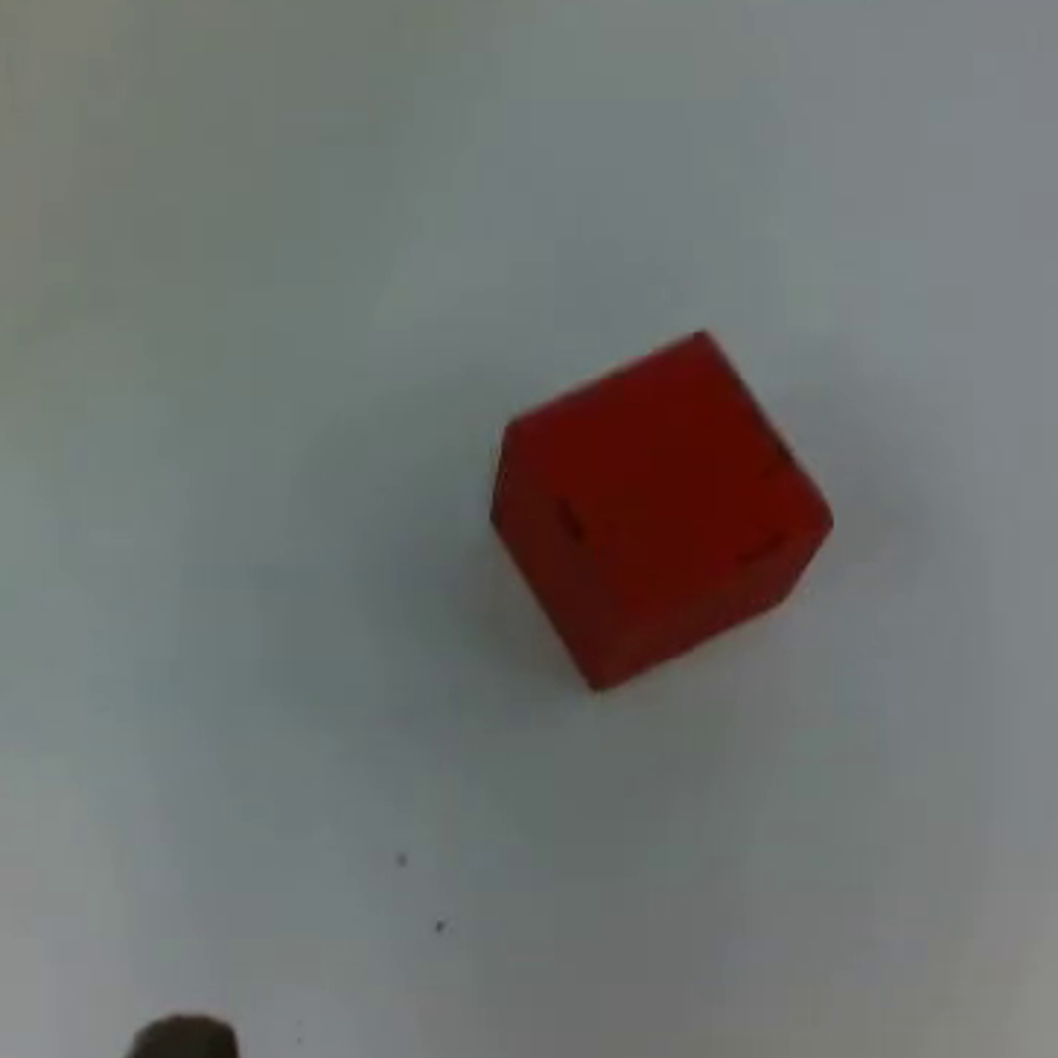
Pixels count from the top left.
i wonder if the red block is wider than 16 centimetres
No.
